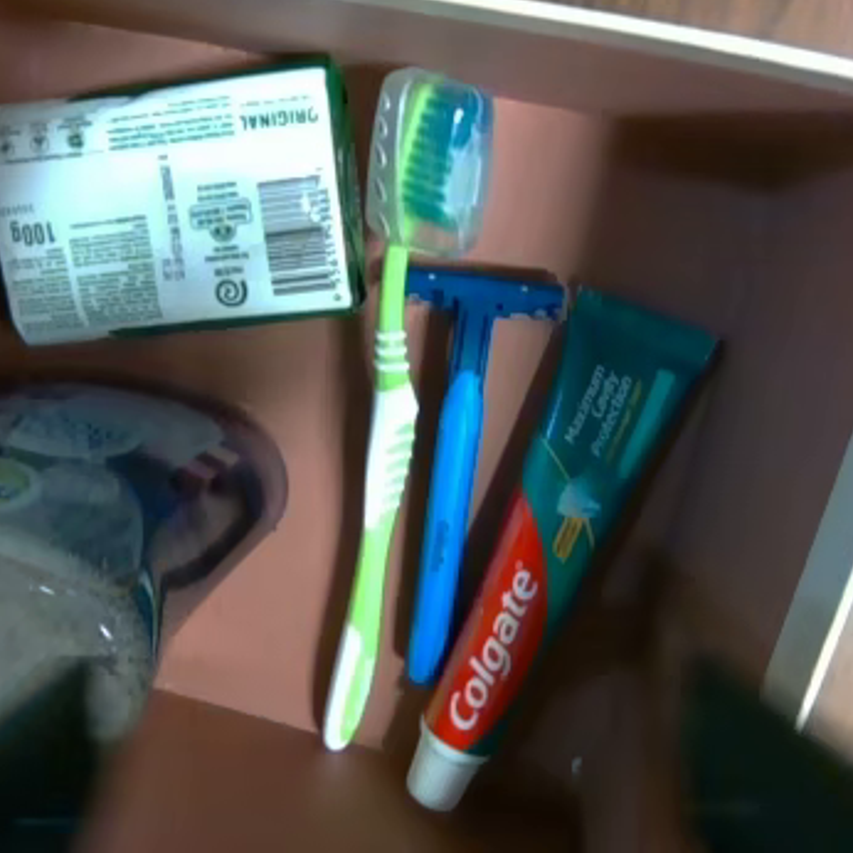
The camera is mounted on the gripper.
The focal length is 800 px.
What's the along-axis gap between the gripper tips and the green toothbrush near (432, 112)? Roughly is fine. 4 inches ahead.
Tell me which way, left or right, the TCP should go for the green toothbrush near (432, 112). It's right for the green toothbrush near (432, 112).
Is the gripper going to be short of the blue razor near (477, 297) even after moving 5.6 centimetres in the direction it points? yes
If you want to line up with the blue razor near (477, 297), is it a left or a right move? Right, judging by the image.
